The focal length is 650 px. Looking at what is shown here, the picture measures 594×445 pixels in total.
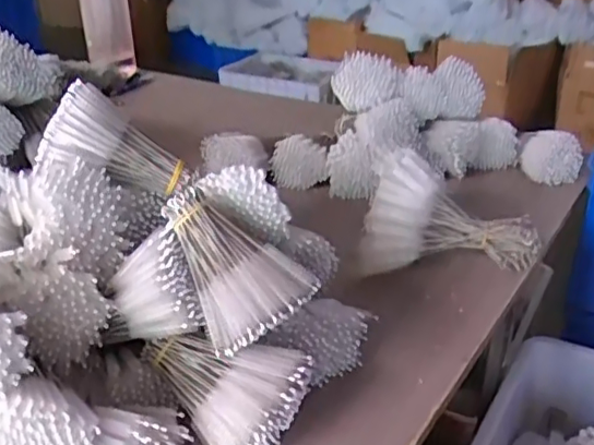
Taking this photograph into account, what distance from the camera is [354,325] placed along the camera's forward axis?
2.022 ft

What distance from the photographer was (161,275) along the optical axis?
524mm

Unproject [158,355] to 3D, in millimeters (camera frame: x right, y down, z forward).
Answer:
(-120, 115, 562)

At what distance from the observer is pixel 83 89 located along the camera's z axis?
0.60 metres

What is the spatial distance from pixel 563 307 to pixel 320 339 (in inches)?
23.19

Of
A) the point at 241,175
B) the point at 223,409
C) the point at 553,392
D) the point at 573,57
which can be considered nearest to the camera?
the point at 223,409

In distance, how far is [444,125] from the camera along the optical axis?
3.165ft

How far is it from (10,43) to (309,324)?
59.8 centimetres

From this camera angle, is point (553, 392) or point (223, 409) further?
point (553, 392)

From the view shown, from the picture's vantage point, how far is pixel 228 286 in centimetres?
52.5

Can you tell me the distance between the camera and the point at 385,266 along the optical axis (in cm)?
75.3

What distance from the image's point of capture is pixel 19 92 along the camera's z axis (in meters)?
0.88

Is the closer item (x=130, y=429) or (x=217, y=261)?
(x=130, y=429)

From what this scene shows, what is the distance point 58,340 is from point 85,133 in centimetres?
19.0

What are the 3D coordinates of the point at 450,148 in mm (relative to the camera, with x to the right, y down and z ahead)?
(228, -109, 960)

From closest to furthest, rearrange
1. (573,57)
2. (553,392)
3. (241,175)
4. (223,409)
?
1. (223,409)
2. (241,175)
3. (553,392)
4. (573,57)

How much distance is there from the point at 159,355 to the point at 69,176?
6.84 inches

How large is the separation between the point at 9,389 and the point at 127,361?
5.67 inches

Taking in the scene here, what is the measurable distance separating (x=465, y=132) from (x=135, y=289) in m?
0.61

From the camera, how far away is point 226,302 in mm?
522

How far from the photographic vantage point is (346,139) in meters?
0.97

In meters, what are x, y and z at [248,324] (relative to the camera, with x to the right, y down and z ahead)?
(-0.039, 0.081, 0.513)

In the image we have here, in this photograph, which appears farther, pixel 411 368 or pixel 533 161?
pixel 533 161
